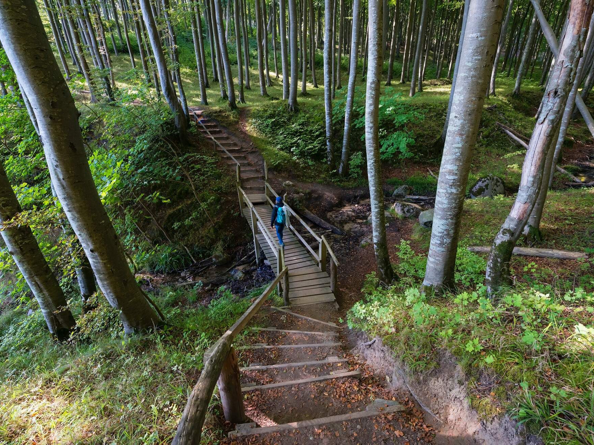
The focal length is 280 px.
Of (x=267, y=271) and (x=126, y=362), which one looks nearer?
(x=126, y=362)

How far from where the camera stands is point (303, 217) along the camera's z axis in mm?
11286

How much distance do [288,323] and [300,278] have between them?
5.68 feet

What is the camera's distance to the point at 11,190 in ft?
15.6

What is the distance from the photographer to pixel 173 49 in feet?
45.1

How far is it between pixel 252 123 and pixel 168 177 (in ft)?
24.0

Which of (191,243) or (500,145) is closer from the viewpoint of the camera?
(191,243)

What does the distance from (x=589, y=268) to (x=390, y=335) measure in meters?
3.97

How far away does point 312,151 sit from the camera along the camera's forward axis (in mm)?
14149

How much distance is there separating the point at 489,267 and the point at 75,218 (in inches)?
226

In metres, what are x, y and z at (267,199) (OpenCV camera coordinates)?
(-1.20, -0.92, 11.23)

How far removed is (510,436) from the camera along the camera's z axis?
7.69ft

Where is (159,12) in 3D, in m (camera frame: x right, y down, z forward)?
(-10.17, -15.58, 20.70)

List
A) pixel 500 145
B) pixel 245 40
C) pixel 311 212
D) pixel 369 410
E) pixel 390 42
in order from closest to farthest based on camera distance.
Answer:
1. pixel 369 410
2. pixel 311 212
3. pixel 500 145
4. pixel 245 40
5. pixel 390 42

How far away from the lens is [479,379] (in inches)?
111

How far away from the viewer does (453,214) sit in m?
3.96

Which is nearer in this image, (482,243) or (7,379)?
(7,379)

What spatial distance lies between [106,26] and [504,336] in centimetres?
2262

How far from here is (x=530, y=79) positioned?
915 inches

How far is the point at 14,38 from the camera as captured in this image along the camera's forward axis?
2.96m

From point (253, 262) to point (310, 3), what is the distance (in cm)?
1895

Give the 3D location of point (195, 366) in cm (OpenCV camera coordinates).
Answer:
(-138, 196, 379)

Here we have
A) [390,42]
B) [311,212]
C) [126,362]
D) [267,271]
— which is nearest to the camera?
[126,362]
